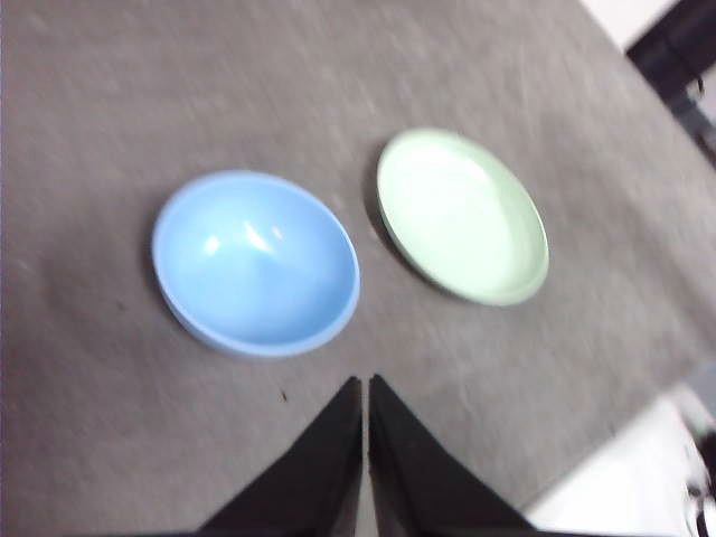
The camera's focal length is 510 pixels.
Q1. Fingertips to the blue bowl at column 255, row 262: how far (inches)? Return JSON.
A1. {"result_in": 10.5}

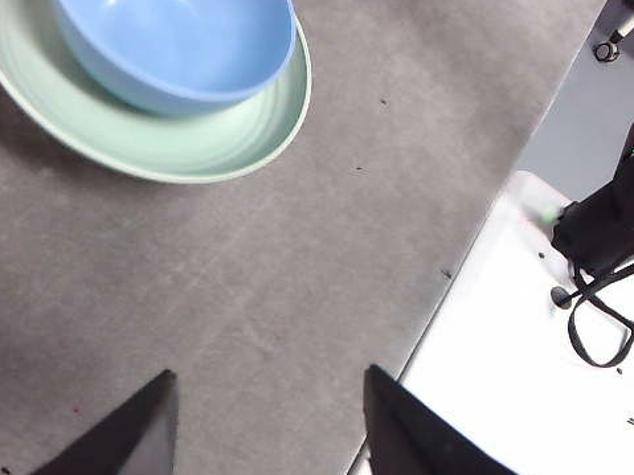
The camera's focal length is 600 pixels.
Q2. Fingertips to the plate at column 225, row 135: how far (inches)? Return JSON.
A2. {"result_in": 12.6}

